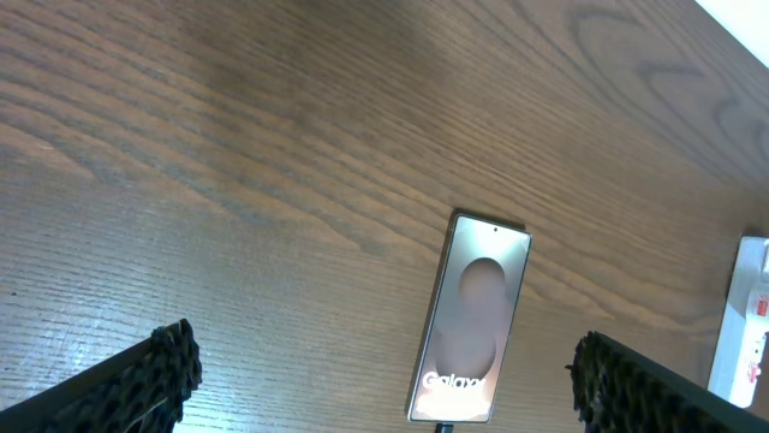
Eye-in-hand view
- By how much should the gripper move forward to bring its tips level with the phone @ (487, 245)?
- Roughly 19.8 centimetres.
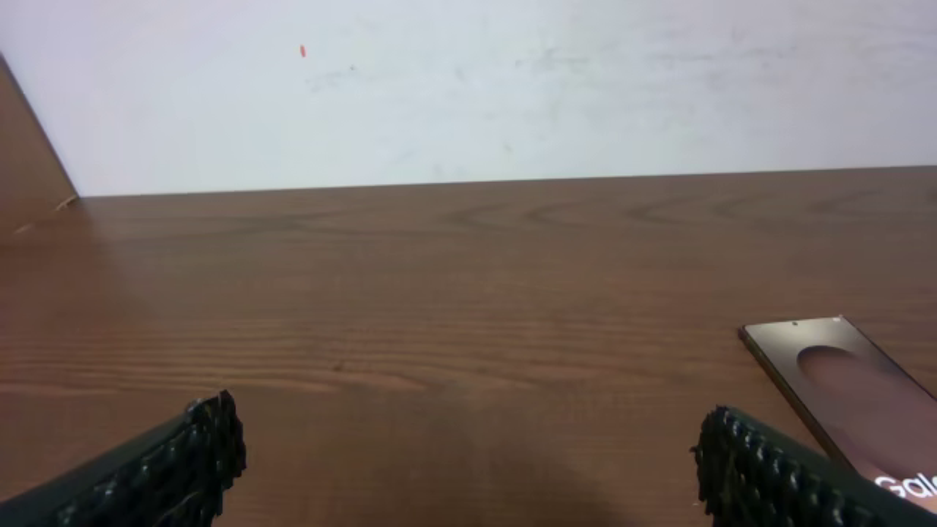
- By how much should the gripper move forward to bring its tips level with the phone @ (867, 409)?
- Roughly 14.0 centimetres.
